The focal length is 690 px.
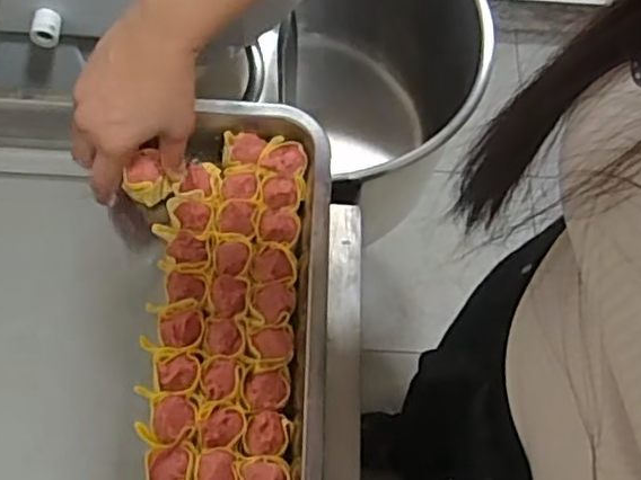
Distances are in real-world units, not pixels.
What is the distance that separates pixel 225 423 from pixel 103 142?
7.64 inches

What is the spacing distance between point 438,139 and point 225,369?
0.444m

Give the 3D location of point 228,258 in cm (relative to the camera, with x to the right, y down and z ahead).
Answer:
(-6.4, 1.3, 48.3)

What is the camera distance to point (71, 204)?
52.5 cm

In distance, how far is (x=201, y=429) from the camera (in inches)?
17.24

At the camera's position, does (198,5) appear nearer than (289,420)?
Yes

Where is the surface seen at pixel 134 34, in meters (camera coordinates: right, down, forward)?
(-0.110, -0.122, 0.411)

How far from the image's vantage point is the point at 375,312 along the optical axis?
1350mm

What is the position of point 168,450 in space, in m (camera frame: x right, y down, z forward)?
(-0.094, 0.131, 0.430)

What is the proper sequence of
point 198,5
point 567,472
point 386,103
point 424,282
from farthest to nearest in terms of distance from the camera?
point 424,282 → point 386,103 → point 198,5 → point 567,472

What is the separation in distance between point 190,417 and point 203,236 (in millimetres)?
126

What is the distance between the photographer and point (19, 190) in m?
0.526

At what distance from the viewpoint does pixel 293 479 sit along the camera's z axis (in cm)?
43.4

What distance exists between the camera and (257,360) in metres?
0.457

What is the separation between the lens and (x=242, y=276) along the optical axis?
18.94 inches

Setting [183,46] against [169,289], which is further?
[169,289]

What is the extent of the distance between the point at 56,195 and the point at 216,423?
0.220m

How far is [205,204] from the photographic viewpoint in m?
0.499

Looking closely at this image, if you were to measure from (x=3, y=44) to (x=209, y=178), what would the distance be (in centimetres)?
32.2

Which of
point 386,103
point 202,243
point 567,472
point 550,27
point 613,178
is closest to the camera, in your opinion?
point 613,178

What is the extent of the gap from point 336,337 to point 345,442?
73 millimetres

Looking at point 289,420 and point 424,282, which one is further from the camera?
point 424,282

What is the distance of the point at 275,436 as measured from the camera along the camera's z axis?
434 millimetres
